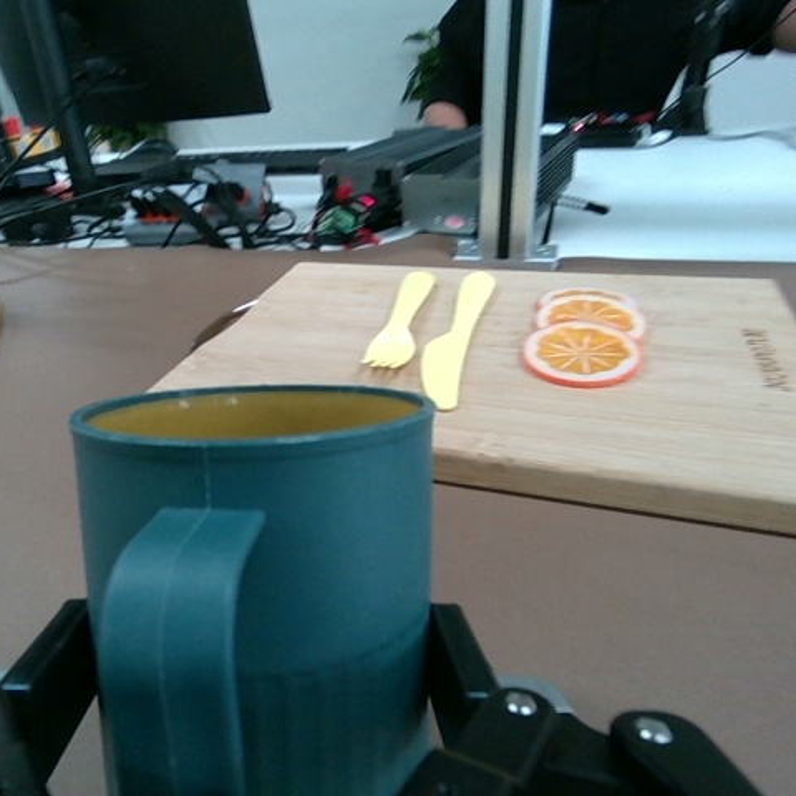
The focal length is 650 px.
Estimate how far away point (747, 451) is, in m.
0.259
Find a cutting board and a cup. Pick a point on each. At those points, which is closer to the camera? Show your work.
Cutting board: pixel (713, 435), depth: about 27.0 cm
Cup: pixel (256, 518), depth: about 10.1 cm
Compare the depths: 10.1 < 27.0
Closer to the camera: cup
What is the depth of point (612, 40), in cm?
103.9
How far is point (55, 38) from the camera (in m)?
0.831
